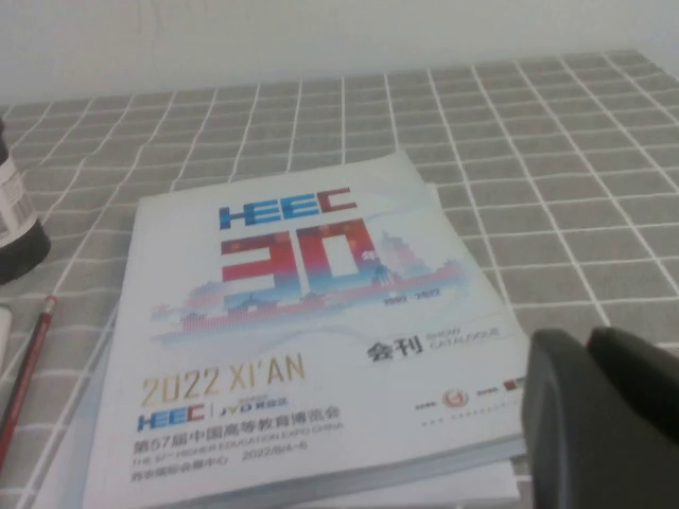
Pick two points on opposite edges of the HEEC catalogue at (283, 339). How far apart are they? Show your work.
True size: about 21.1 cm
Opposite edges: (107, 370), (501, 301)
Size in pixels = sqrt((501 - 107)^2 + (370 - 301)^2) = 400 px
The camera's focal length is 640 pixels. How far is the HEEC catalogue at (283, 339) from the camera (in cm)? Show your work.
Distance from the camera = focal length * true size / size in pixels = 640 * 21.1 / 400 = 33.8 cm
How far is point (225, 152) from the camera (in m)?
0.601
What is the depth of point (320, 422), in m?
0.289
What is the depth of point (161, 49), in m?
0.723
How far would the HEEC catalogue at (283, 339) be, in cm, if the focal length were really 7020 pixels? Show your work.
Distance from the camera = focal length * true size / size in pixels = 7020 * 21.1 / 400 = 370.3 cm
